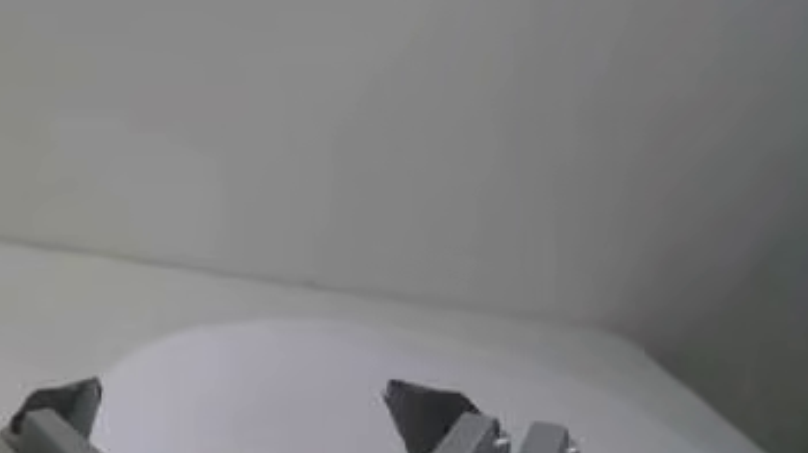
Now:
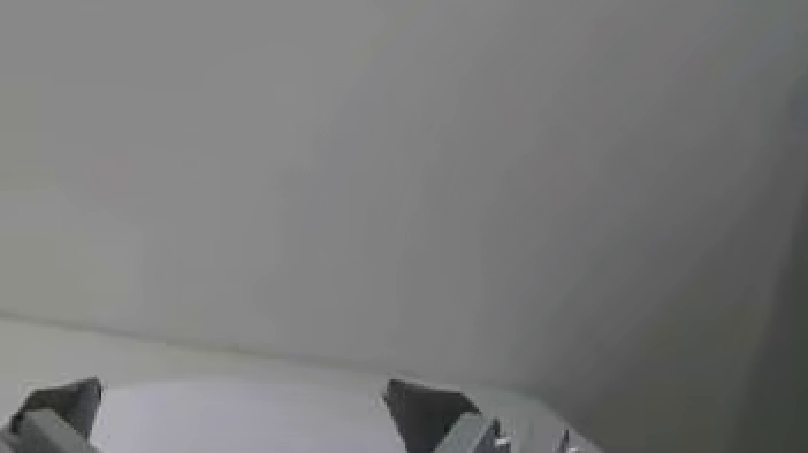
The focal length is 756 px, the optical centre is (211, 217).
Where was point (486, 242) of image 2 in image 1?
[577, 175]
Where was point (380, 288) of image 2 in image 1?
[461, 223]
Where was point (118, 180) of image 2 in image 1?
[188, 112]
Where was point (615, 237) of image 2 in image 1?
[719, 170]
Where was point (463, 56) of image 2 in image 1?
out of view
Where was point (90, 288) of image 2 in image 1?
[161, 222]
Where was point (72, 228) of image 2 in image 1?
[141, 162]
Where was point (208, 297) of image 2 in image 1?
[280, 232]
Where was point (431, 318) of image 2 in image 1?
[514, 254]
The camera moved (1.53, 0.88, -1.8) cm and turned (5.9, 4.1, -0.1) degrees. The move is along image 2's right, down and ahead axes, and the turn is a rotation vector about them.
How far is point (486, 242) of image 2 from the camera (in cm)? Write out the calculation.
Same point in image 1: (577, 175)
Lens distortion: small
Without the rotation = (577, 175) rotated by (-5.9, -4.1, 0.1) degrees = (512, 254)
Disparity in x = 512 - 486 = 26 px
Pixels from centre = 512 - 211 = 301 px
Depth = (focal length * move right - pixels from centre * move ahead) / disparity = (756 * 1.53 - 301 * (-1.8)) / 26 = (1156.68 - (-541.8)) / 26 = 1698.48 / 26 = 65.3 cm
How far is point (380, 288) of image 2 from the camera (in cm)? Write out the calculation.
Same point in image 1: (461, 223)
Lens distortion: small
Without the rotation = (461, 223) rotated by (-5.9, -4.1, 0.1) degrees = (403, 301)
Disparity in x = 403 - 380 = 23 px
Pixels from centre = 403 - 211 = 192 px
Depth = (focal length * move right - pixels from centre * move ahead) / disparity = (756 * 1.53 - 192 * (-1.8)) / 23 = (1156.68 - (-345.6)) / 23 = 1502.28 / 23 = 65.3 cm
